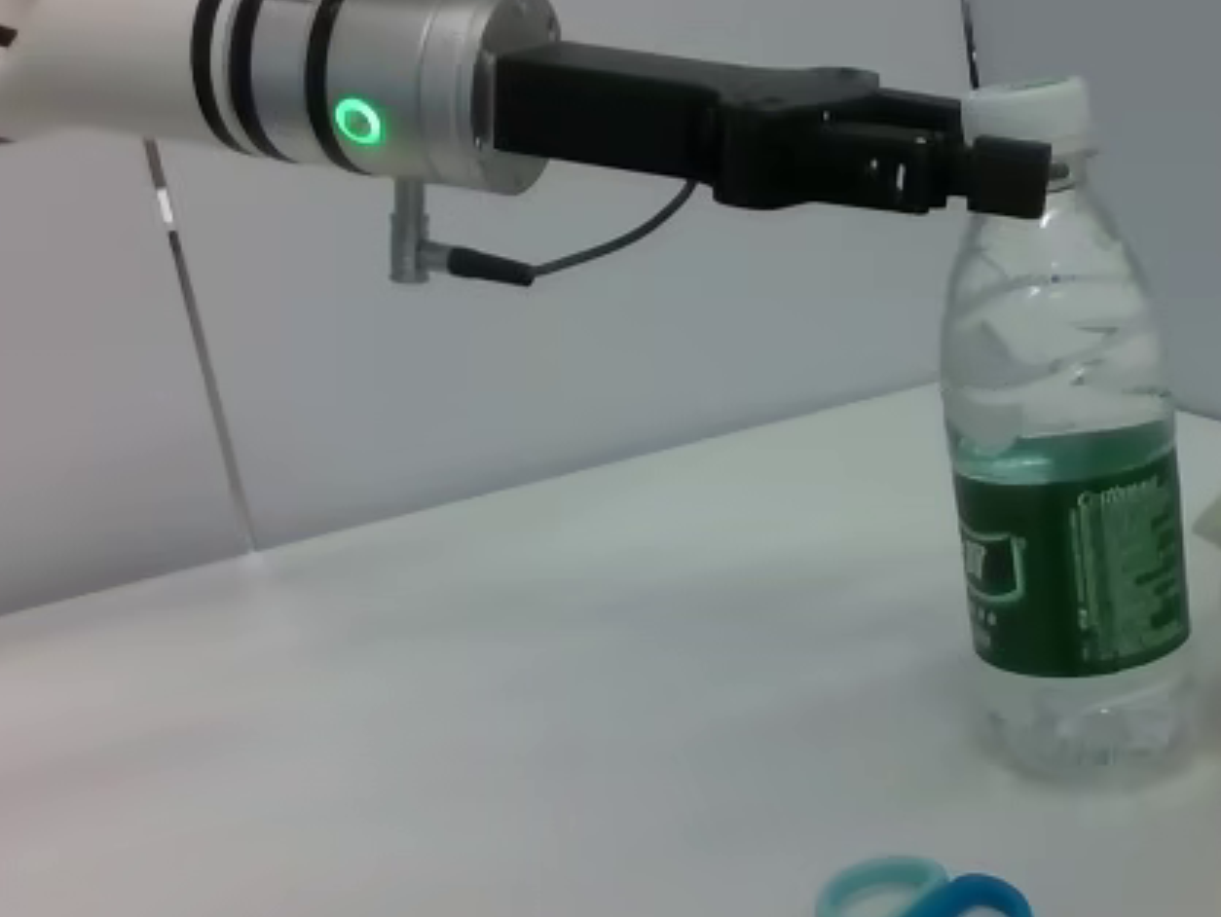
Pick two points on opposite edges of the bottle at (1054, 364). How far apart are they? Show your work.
Real size ≈ 17.8 cm
Edge pixels: (1028, 86), (1094, 775)
Apparent size = √((1094 - 1028)² + (775 - 86)²) = 692 px
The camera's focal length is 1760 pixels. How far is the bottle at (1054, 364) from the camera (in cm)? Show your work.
Depth = focal length · real size / apparent size = 1760 · 17.8 / 692 = 45.3 cm
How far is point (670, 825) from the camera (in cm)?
48.6
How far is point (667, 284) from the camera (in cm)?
88.1
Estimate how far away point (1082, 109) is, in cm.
43.9
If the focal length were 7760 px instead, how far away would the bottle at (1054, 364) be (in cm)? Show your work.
Depth = focal length · real size / apparent size = 7760 · 17.8 / 692 = 199.6 cm
